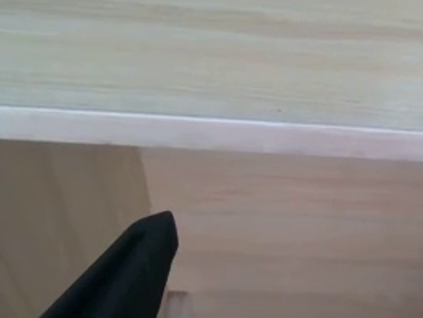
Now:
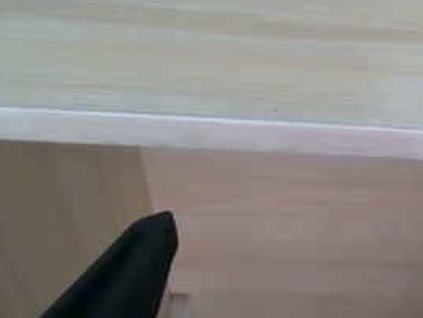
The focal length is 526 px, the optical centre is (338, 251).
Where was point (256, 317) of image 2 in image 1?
[255, 315]
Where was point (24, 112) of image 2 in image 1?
[21, 111]
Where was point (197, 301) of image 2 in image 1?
[195, 299]
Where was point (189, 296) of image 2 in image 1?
[187, 294]
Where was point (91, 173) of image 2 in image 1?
[90, 171]
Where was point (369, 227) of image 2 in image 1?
[369, 226]
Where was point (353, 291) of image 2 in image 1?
[353, 290]
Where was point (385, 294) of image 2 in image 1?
[385, 293]
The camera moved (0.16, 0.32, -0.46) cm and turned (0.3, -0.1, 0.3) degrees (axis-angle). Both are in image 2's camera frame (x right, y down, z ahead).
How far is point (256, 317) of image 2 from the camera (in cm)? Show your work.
In image 1: (255, 315)
Lens distortion: small
Corrected for the turn = (255, 315) rotated by (-0.3, 0.1, -0.3) degrees = (256, 318)
Disparity in y = 318 - 317 = 1 px, too small to triangulate
Depth ≈ 114.7 cm
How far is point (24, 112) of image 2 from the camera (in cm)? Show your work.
In image 1: (21, 111)
Lens distortion: small
Corrected for the turn = (21, 111) rotated by (-0.3, 0.1, -0.3) degrees = (22, 116)
Disparity in y = 116 - 112 = 4 px, too small to triangulate
Depth ≈ 25.9 cm
